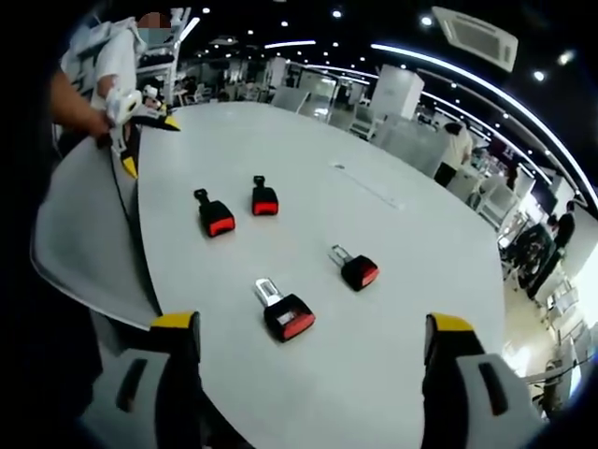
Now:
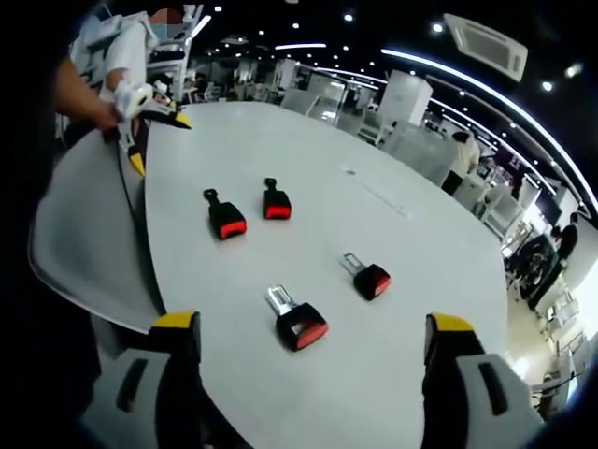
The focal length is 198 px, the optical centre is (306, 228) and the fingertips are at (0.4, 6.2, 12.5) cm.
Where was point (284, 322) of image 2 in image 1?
[272, 313]
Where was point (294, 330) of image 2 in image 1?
[280, 320]
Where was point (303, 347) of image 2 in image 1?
[290, 338]
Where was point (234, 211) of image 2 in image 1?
[222, 209]
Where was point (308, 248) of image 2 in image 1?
[296, 242]
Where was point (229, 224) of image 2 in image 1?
[218, 221]
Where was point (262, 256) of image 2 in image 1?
[250, 251]
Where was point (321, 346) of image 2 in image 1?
[309, 337]
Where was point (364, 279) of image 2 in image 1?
[352, 270]
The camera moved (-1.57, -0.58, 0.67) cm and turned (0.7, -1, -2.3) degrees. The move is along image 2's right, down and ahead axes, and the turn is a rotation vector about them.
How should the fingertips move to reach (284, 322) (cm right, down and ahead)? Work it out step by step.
Match in image 1: (272, 313)
Lens distortion: too large to triangulate
Depth by eye ≈ 20.4 cm
Right of the camera ≈ -2.4 cm
Down from the camera ≈ 10.5 cm
From the fingertips = (right, down, depth) - fingertips = (-2.4, 10.5, 20.4) - (0.4, 6.2, 12.5) = (-2.8, 4.3, 7.9) cm
Between the fingers? no
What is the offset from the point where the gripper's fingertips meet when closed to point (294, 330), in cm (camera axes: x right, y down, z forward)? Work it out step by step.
Match in image 1: (280, 320)
Lens distortion: too large to triangulate
Depth by eye ≈ 19.7 cm
Right of the camera ≈ -1.3 cm
Down from the camera ≈ 11.1 cm
From the fingertips = (right, down, depth) - fingertips = (-1.3, 11.1, 19.7) - (0.4, 6.2, 12.5) = (-1.7, 4.9, 7.2) cm
Between the fingers? no
